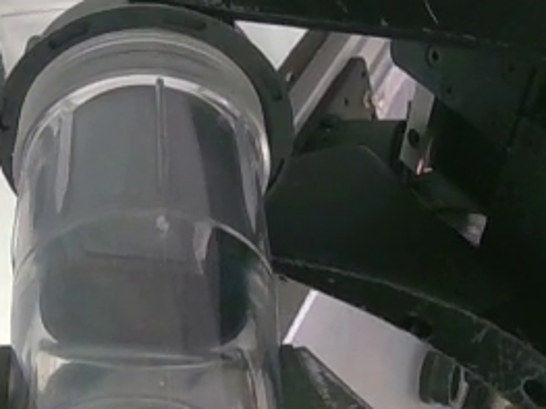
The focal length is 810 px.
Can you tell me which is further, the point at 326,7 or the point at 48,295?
the point at 326,7

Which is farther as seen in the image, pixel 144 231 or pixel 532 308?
pixel 532 308

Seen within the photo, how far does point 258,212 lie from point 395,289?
0.177 feet

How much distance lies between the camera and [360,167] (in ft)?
0.766

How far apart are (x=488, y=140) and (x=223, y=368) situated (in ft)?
0.368

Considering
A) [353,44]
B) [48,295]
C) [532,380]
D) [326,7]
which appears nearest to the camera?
[48,295]

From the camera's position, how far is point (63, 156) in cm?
14.9

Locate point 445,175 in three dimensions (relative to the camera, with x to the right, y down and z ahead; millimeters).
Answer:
(46, -7, 229)

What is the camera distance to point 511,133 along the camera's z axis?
0.663 ft

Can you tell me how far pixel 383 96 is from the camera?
0.708 metres

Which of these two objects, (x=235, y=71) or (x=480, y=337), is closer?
(x=235, y=71)

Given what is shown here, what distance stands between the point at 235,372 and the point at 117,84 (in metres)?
0.064

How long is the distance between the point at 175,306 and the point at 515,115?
105mm

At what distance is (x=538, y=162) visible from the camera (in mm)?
194

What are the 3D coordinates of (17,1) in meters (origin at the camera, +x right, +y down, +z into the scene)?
(-0.061, -0.049, 0.191)

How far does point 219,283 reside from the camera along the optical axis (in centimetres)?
13.8

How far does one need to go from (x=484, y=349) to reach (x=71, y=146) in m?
0.108

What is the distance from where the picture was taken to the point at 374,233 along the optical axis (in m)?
0.211

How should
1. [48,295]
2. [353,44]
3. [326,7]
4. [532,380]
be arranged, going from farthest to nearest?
[353,44] > [532,380] > [326,7] > [48,295]

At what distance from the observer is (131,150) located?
0.148 m

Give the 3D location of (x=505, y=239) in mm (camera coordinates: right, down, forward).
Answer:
(56, 9, 205)

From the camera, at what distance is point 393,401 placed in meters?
0.808

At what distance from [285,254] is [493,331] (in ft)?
0.167
